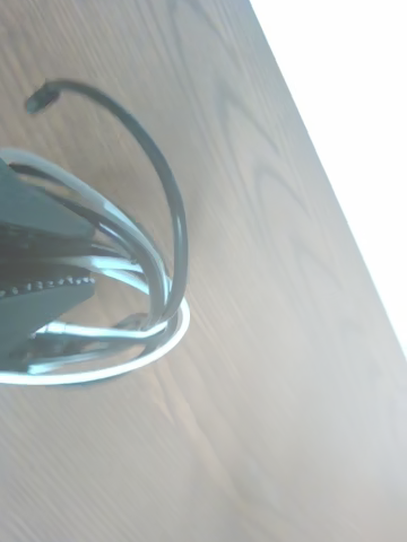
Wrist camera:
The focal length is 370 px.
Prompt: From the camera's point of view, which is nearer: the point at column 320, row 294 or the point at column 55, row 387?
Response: the point at column 55, row 387

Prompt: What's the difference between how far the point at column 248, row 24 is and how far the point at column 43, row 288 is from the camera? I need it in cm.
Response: roughly 34.6 cm

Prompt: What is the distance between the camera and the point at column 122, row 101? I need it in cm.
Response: roughly 33.1 cm

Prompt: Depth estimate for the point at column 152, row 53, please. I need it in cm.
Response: roughly 34.8 cm

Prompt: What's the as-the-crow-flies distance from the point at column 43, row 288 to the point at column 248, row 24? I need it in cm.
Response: roughly 45.9 cm

